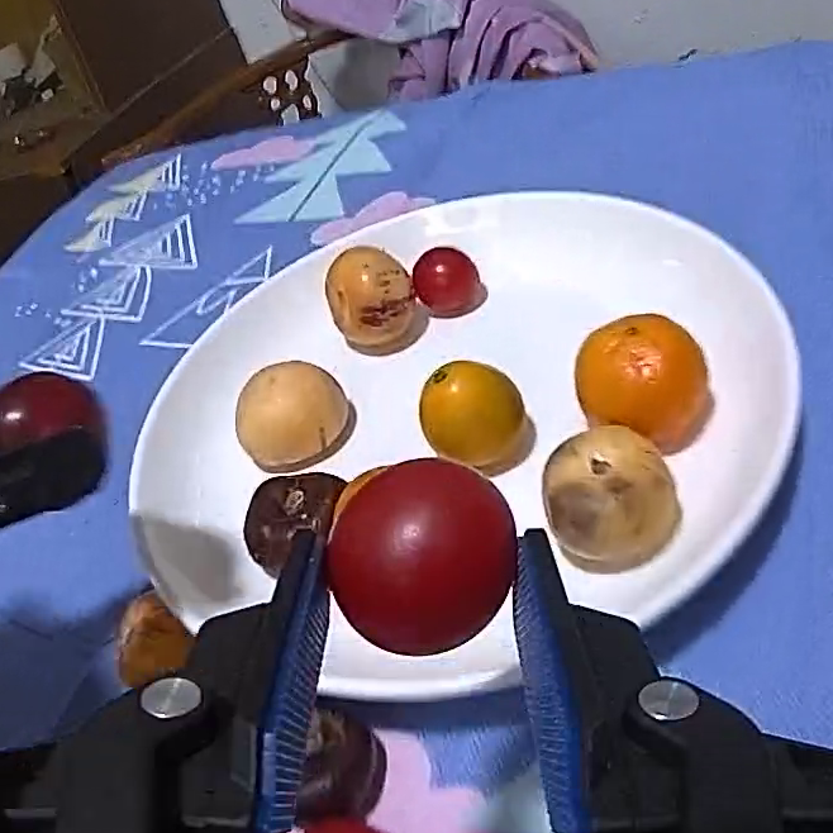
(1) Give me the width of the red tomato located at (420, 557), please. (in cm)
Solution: 3.0
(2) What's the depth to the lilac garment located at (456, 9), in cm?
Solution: 99.9
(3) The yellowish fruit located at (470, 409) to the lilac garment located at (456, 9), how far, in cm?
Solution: 88.2
